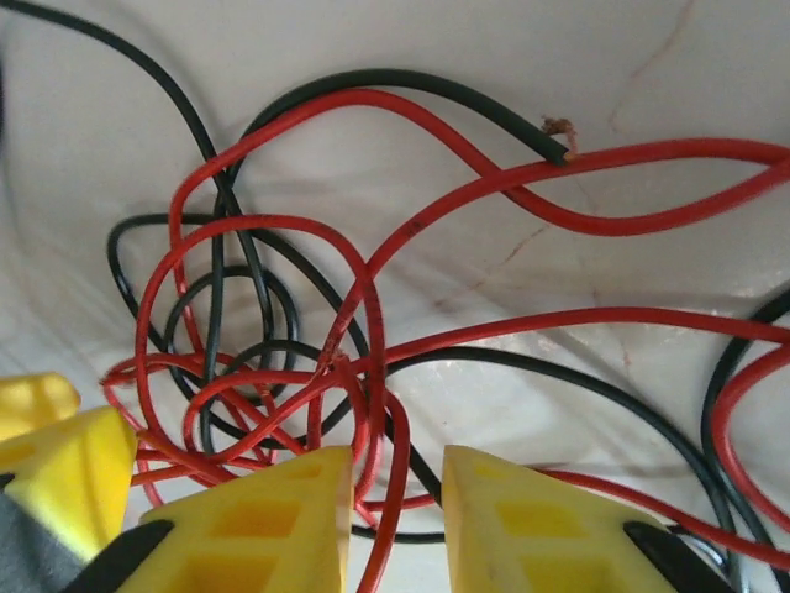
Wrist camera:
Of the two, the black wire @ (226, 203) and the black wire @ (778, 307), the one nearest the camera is the black wire @ (778, 307).
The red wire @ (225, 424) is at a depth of 6.6 inches.
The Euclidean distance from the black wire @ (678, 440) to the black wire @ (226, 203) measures 4.8 inches.
